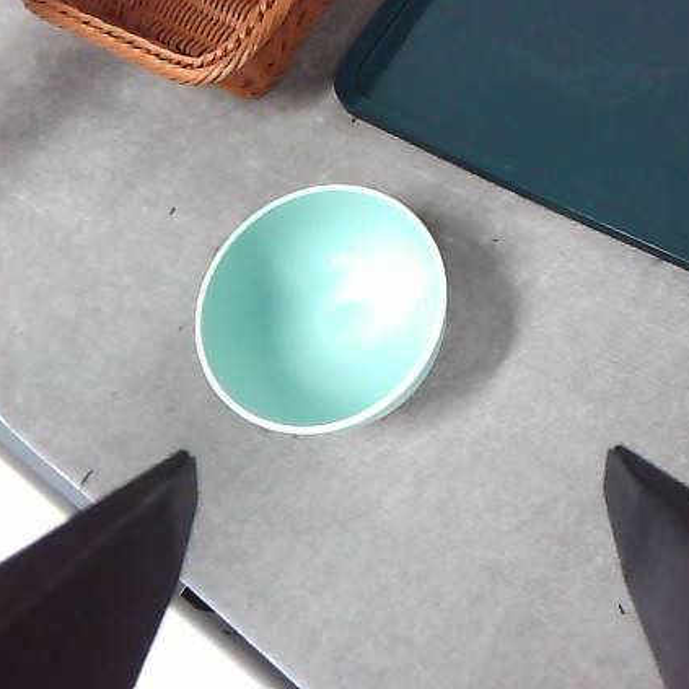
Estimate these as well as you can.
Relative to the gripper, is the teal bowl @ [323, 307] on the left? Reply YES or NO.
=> YES
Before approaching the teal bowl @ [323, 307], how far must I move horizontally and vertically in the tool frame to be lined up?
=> 4.1 cm to the left, 7.3 cm down
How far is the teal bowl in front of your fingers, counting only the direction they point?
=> 25.4 cm
